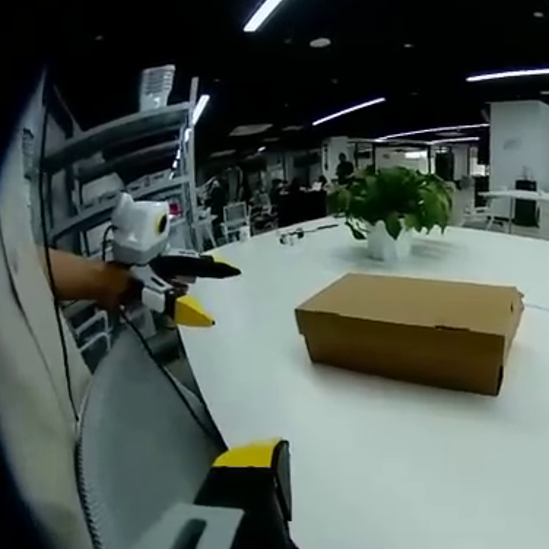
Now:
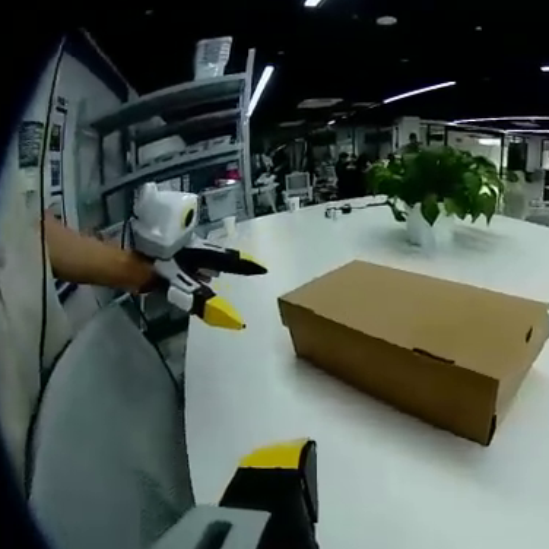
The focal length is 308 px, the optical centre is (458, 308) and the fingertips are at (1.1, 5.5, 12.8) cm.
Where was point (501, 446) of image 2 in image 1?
[506, 395]
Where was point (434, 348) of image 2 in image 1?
[449, 323]
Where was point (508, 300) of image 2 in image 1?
[488, 288]
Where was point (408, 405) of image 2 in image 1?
[421, 377]
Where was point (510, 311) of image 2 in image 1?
[493, 295]
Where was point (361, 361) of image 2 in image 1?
[380, 348]
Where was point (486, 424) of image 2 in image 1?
[495, 377]
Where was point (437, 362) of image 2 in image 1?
[454, 333]
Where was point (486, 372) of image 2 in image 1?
[495, 332]
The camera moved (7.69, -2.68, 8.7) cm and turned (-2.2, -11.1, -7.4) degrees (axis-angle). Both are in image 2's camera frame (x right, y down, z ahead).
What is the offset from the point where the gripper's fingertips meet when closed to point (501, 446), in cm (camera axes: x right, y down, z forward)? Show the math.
In image 1: (506, 395)
Lens distortion: large, but it has little effect on this depth
Without the rotation = (506, 395) rotated by (2.2, 11.1, 7.4) degrees = (557, 396)
Disparity in x = 557 − 501 = 56 px
Pixels from centre = 557 − 458 = 99 px
Depth = (focal length × move right − pixels from centre × move ahead) ÷ disparity = (308 × 7.69 − 99 × 8.7) ÷ 56 = (2368.52 − 861.3) ÷ 56 = 1507.22 ÷ 56 = 26.9 cm
Right of the camera ≈ 4.1 cm
Down from the camera ≈ 13.1 cm
From the fingertips = (right, down, depth) − fingertips = (4.1, 13.1, 26.9) − (1.1, 5.5, 12.8) = (3.0, 7.6, 14.1) cm
Between the fingers? no
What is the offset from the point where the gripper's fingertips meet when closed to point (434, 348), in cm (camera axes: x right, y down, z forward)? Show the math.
In image 1: (449, 323)
Lens distortion: small
Without the rotation = (449, 323) rotated by (2.2, 11.1, 7.4) degrees = (508, 314)
Disparity in x = 508 − 434 = 74 px
Pixels from centre = 508 − 458 = 50 px
Depth = (focal length × move right − pixels from centre × move ahead) ÷ disparity = (308 × 7.69 − 50 × 8.7) ÷ 74 = (2368.52 − 435) ÷ 74 = 1933.52 ÷ 74 = 26.1 cm
Right of the camera = (x − centre x) × depth ÷ focal length = (434 − 458) × 26.1 ÷ 308 = -2.0 cm
Down from the camera = (y − centre y) × depth ÷ focal length = (348 − 308) × 26.1 ÷ 308 = 3.4 cm
From the fingertips = (right, down, depth) − fingertips = (-2.0, 3.4, 26.1) − (1.1, 5.5, 12.8) = (-3.1, -2.1, 13.3) cm
Between the fingers? no
